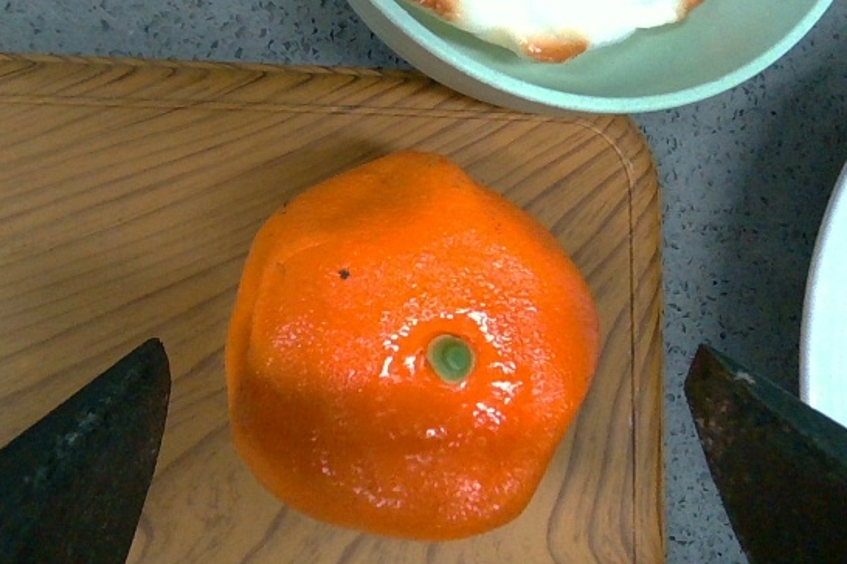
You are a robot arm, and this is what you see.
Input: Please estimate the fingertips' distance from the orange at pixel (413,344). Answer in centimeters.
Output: 0.6 centimeters from the fingertips.
